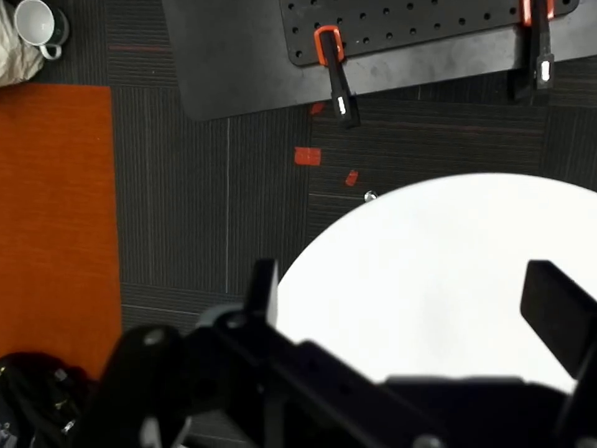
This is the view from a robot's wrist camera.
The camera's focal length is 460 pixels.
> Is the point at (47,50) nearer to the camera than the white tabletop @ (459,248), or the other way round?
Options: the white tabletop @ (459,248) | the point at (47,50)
the white tabletop @ (459,248)
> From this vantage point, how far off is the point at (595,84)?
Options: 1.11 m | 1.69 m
1.11 m
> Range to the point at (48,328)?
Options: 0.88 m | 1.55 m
1.55 m
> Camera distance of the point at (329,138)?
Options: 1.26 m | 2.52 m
1.26 m
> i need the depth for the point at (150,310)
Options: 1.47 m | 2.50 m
1.47 m
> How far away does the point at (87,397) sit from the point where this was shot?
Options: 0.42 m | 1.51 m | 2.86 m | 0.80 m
1.51 m
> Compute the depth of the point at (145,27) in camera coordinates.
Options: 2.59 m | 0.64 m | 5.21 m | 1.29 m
1.29 m
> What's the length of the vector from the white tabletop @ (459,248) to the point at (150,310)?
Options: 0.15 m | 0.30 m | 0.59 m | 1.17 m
1.17 m
